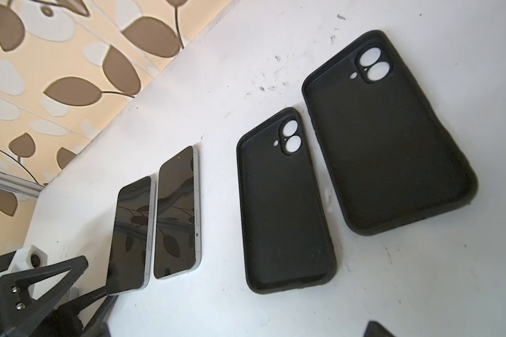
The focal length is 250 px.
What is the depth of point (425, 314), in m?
0.14
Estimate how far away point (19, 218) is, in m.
0.77
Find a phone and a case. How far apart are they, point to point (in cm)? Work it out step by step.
Phone: pixel (177, 246), depth ≈ 27.8 cm
Case: pixel (403, 176), depth ≈ 16.3 cm
Gap across the image ≈ 18.6 cm
Depth gap = 27.8 - 16.3 = 11.5 cm
Straight-line distance = sqrt(gap across the image^2 + depth gap^2) = sqrt(18.6^2 + 11.5^2) = 21.9 cm
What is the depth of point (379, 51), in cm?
20.6
